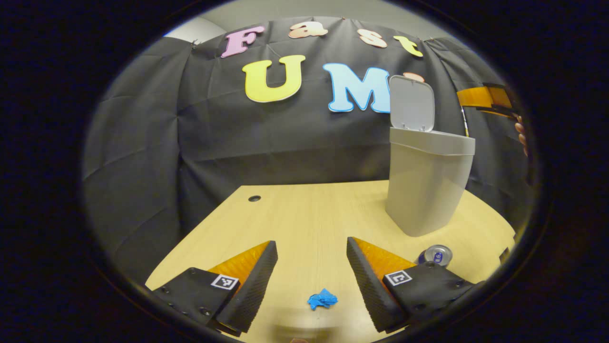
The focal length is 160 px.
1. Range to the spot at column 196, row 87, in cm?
62.5
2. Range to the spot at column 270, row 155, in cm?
74.7
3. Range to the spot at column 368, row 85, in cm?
59.6
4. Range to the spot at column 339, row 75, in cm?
58.5
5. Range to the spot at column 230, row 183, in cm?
80.6
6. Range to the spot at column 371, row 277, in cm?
6.8
